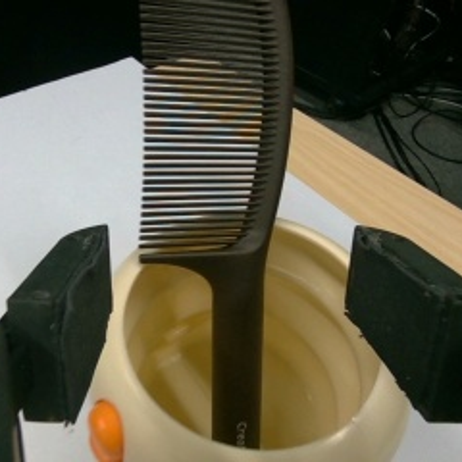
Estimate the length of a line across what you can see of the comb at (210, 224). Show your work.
Physical span ≈ 3.1 cm
Edge pixels: (141, 224), (272, 224)
Apparent span = 272 - 141 = 131 px
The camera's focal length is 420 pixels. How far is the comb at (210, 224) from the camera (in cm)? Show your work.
Distance from the camera = focal length · physical span / apparent span = 420 · 3.1 / 131 = 9.9 cm
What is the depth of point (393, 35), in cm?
151.0
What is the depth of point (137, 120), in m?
0.374
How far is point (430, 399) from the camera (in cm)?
7.2
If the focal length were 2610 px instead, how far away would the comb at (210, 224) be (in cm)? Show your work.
Distance from the camera = focal length · physical span / apparent span = 2610 · 3.1 / 131 = 61.8 cm
